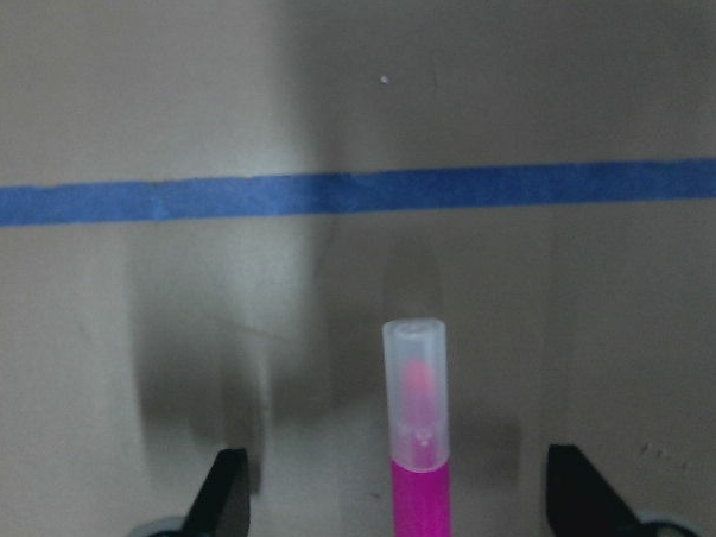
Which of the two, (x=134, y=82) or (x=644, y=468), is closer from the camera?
(x=134, y=82)

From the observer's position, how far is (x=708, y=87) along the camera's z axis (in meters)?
0.139

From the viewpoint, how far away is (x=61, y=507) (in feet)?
0.516

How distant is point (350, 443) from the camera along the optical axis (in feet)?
0.509

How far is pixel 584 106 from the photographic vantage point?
0.139 meters

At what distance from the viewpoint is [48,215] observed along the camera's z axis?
14.2 cm

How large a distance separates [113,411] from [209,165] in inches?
2.89

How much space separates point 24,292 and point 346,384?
0.294ft

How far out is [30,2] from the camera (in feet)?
0.439

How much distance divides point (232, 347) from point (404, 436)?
52 mm

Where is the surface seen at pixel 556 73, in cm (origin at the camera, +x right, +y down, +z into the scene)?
(4.9, -4.9, 13.8)

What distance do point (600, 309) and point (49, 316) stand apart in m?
0.148

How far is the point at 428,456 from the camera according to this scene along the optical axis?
0.146 metres

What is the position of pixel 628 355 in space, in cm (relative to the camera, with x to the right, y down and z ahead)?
(7.4, 2.4, 15.2)

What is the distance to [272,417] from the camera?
15.4cm

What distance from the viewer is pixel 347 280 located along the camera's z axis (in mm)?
147

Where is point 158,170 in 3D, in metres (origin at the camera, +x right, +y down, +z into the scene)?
(-0.051, -0.025, 0.141)

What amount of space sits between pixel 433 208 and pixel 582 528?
83 mm
